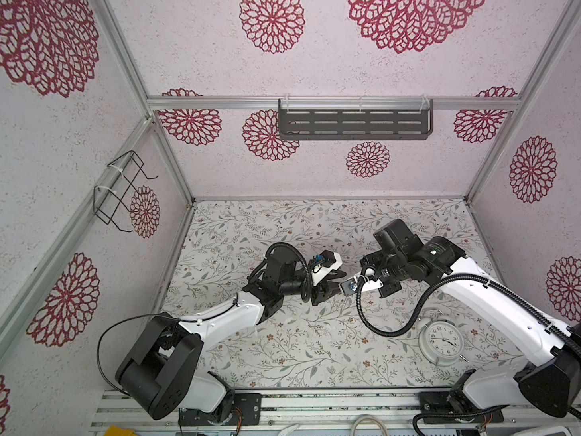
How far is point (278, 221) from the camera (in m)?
1.163
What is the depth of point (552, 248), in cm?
86.1
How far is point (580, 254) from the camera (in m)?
0.775
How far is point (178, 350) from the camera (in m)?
0.436
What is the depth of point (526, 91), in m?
0.917
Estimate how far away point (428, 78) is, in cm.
90.5
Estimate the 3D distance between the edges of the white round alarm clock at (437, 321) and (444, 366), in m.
0.114
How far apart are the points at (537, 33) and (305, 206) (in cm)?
88.6
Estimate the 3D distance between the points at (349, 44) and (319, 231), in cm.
61.3
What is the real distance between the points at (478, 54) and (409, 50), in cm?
20.3
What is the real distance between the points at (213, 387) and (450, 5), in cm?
106.6
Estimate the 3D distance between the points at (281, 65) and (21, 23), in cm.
55.7
